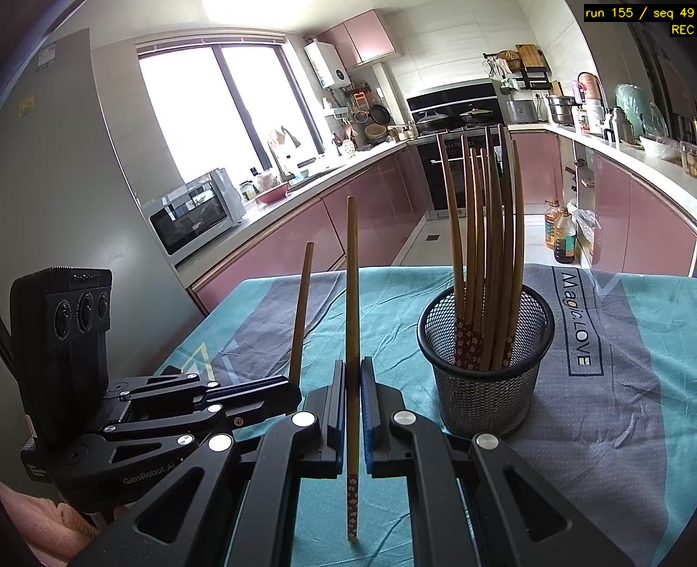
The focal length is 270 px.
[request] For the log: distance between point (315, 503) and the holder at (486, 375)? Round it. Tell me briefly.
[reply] Roughly 7 inches.
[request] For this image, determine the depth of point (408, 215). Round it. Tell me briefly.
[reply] Looks like 81 inches.
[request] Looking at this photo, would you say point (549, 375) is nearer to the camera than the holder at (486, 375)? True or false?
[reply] False
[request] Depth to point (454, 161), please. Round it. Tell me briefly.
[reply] I'd say 76 inches.
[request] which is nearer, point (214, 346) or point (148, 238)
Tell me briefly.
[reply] Going with point (214, 346).
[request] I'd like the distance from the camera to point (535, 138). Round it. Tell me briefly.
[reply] 56 inches or so.
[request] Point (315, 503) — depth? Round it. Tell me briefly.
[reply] Roughly 7 inches from the viewpoint.
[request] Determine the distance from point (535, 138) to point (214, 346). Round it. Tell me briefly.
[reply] Roughly 94 inches.
